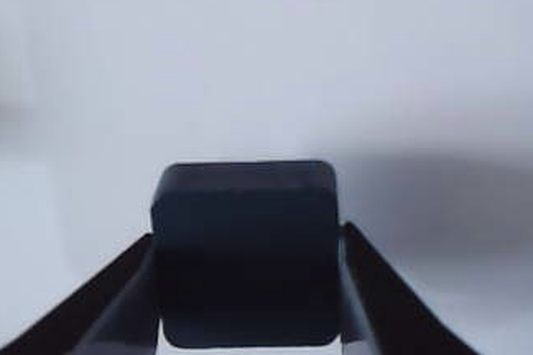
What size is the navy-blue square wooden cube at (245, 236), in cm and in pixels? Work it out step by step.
Real size ≈ 2.9 cm
Opposite edges: (243, 162), (248, 345)
Apparent size = √((248 - 243)² + (345 - 162)²) = 183 px
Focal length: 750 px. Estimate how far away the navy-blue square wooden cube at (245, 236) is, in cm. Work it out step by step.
Distance = focal length × real size / apparent size = 750 × 2.9 / 183 = 11.9 cm
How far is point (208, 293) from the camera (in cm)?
11.6
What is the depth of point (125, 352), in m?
0.096
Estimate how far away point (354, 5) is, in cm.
13.9
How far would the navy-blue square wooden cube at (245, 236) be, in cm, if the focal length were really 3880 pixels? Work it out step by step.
Distance = focal length × real size / apparent size = 3880 × 2.9 / 183 = 61.5 cm
